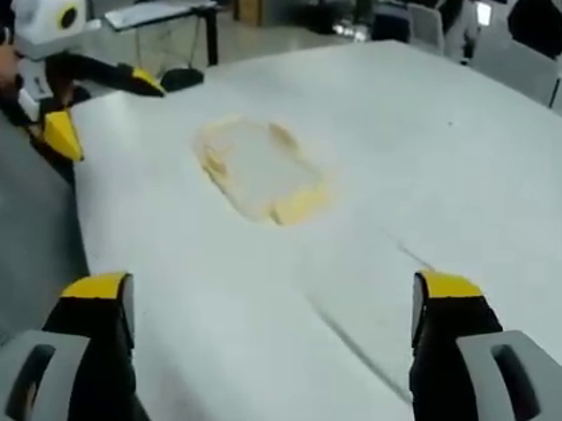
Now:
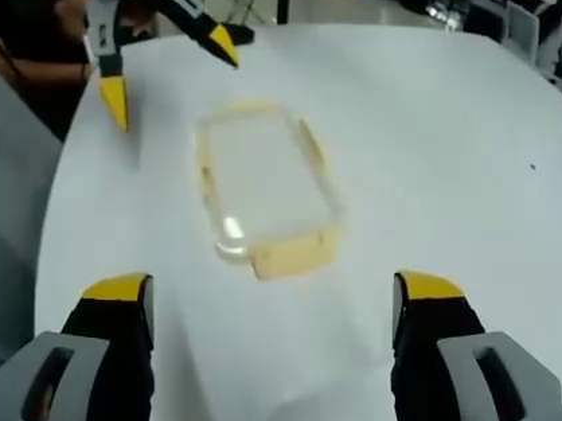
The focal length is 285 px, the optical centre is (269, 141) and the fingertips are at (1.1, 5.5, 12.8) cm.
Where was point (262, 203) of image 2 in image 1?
[266, 181]
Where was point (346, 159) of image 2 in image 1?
[317, 145]
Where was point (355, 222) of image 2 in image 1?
[336, 181]
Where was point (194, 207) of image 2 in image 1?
[215, 194]
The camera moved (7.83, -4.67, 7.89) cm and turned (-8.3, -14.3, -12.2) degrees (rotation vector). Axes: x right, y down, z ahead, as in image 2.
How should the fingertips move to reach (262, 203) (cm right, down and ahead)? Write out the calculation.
In image 1: (266, 181)
Lens distortion: small
Without the rotation = (266, 181) rotated by (8.3, 14.3, 12.2) degrees = (333, 146)
Shift in x = 333 − 262 = 71 px
Pixels from centre = 333 − 269 = 64 px
Depth = (focal length × move right − pixels from centre × move ahead) ÷ shift = (285 × 7.83 − 64 × 7.89) ÷ 71 = (2231.55 − 504.96) ÷ 71 = 1726.59 ÷ 71 = 24.3 cm
Right of the camera = (x − centre x) × depth ÷ focal length = (262 − 269) × 24.3 ÷ 285 = -0.6 cm
Down from the camera = (y − centre y) × depth ÷ focal length = (203 − 141) × 24.3 ÷ 285 = 5.3 cm
Offset = (right, down, depth) − fingertips = (-0.6, 5.3, 24.3) − (1.1, 5.5, 12.8) = (-1.7, -0.2, 11.5) cm
Is that point where the fingertips would close? no
